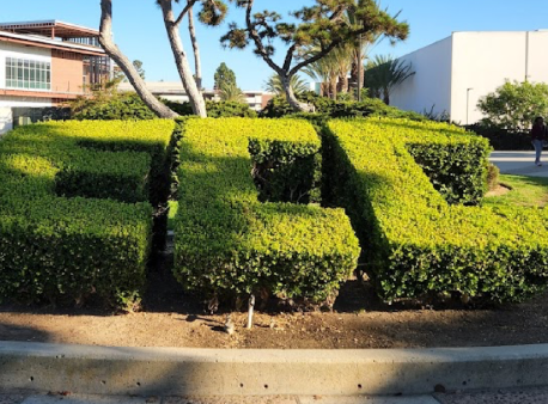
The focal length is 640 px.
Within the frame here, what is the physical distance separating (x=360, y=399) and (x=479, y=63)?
3602cm

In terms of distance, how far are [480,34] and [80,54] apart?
2820cm

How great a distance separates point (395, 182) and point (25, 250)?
2.54m

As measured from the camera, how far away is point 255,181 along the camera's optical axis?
5.26m

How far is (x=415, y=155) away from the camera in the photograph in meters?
5.22

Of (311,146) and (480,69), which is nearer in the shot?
(311,146)

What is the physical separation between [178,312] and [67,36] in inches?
2025

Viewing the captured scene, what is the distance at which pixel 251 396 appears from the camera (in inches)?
127

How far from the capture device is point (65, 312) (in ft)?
13.1

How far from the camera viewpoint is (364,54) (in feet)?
134

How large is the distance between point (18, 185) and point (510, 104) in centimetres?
3071

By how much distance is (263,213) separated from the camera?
405 cm

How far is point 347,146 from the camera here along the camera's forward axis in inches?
198

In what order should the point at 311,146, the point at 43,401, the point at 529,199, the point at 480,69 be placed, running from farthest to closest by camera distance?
the point at 480,69 → the point at 529,199 → the point at 311,146 → the point at 43,401

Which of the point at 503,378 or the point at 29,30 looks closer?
the point at 503,378

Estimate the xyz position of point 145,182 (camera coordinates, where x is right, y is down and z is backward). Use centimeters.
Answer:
(-96, -15, -468)

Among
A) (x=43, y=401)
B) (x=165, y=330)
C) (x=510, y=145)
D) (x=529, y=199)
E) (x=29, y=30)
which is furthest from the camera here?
(x=29, y=30)

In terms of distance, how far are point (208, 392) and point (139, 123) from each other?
2970 millimetres

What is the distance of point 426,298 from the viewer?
4.19m

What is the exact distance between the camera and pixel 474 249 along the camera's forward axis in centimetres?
391

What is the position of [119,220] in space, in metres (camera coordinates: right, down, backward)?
(-0.94, 0.11, -3.83)

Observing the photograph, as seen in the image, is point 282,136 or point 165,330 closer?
point 165,330

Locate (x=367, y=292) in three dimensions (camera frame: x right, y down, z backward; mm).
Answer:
(665, 642, -4657)
